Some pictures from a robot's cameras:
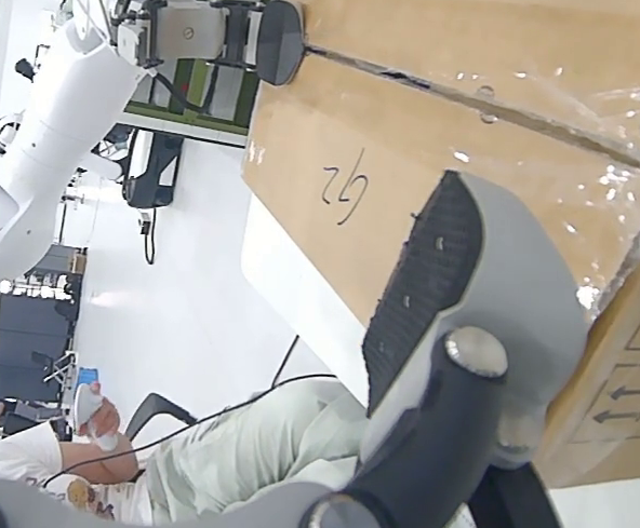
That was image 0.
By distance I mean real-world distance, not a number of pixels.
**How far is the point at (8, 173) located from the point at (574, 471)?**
Going straight from the point at (8, 173) to the point at (574, 471) covers 511 mm.

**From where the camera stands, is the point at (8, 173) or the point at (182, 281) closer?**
Depth-wise, of the point at (8, 173) and the point at (182, 281), the nearer is the point at (8, 173).

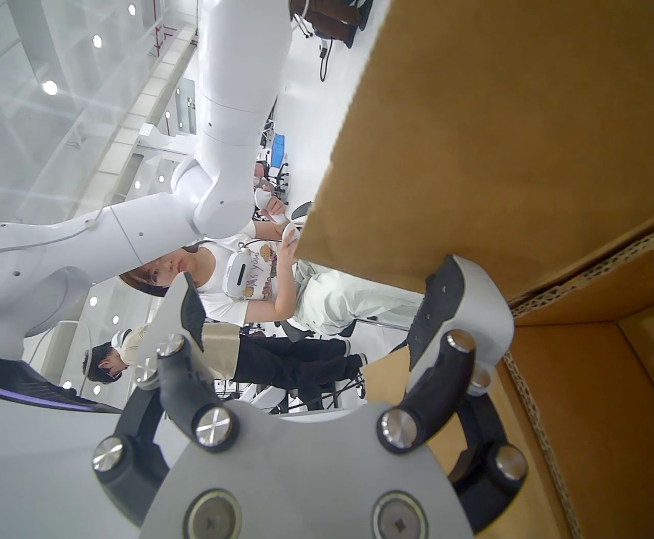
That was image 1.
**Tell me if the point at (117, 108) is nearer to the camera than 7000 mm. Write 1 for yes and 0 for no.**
1

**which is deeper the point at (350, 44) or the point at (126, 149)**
In this photo, of the point at (350, 44) and the point at (126, 149), the more distant one is the point at (126, 149).

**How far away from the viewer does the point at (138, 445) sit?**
The point at (138, 445) appears at a camera distance of 64 mm.

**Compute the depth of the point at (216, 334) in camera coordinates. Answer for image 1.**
The point at (216, 334) sits 1391 mm from the camera.

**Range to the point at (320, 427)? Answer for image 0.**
The camera is separated from the point at (320, 427) by 861 mm.

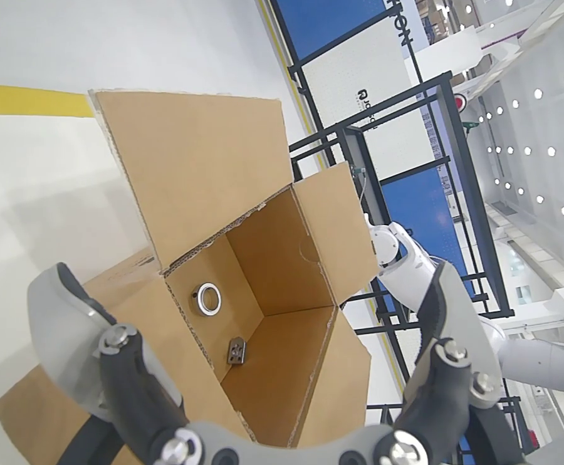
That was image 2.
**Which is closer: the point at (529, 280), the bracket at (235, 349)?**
Checking the point at (529, 280) against the bracket at (235, 349), the one with less depth is the bracket at (235, 349).

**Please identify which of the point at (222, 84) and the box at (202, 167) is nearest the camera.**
Depth-wise, of the point at (222, 84) and the box at (202, 167), the nearer is the box at (202, 167).

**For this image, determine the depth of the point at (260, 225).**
Looking through the camera, the point at (260, 225) is about 525 mm away.

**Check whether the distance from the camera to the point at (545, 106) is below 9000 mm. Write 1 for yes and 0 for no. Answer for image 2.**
1

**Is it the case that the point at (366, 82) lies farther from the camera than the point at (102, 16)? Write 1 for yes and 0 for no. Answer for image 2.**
1

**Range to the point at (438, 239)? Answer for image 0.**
The depth of the point at (438, 239) is 101 mm.

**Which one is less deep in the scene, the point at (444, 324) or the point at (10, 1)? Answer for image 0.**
Depth-wise, of the point at (444, 324) and the point at (10, 1), the nearer is the point at (444, 324).

